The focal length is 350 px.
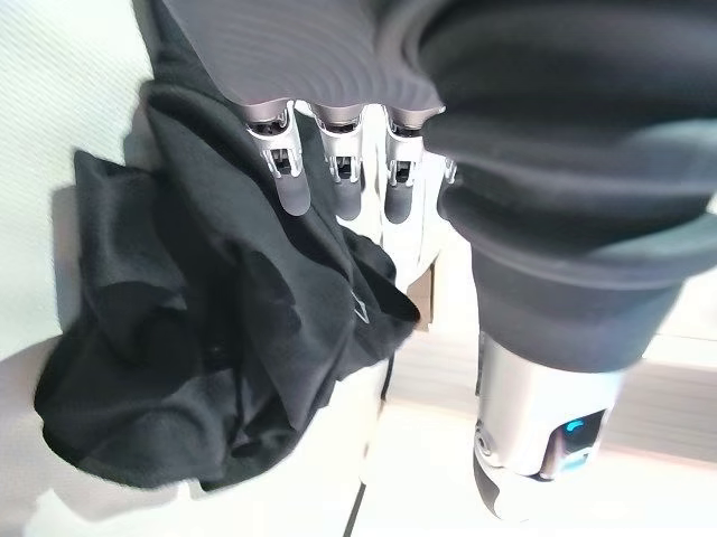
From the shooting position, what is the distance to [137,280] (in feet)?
0.652

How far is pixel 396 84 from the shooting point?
75 millimetres

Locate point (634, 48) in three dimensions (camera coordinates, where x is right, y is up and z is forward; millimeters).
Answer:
(28, 26, 38)

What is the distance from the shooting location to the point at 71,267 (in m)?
0.186

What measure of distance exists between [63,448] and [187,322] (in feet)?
0.315

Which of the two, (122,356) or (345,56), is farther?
(122,356)

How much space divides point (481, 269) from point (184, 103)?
0.194 meters

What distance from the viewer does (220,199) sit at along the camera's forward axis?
0.618 ft

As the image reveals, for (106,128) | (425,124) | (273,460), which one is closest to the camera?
(425,124)

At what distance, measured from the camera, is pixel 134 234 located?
0.196 meters

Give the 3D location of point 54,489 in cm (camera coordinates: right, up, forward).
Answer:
(-19.4, -12.1, 21.2)

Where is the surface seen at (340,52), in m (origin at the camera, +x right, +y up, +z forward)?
(-0.006, 0.046, 0.068)

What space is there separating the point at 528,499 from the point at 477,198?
7.2cm

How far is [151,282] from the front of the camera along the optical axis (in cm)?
20.4

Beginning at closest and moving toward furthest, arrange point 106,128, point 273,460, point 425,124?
point 425,124 → point 106,128 → point 273,460

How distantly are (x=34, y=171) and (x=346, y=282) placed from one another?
0.177m

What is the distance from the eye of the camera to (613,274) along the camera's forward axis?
0.162 feet

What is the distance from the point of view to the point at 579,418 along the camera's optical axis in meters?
0.069

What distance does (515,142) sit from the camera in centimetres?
4.8

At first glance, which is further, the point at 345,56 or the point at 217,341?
the point at 217,341

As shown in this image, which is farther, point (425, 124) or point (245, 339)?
point (245, 339)

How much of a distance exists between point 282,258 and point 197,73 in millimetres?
113
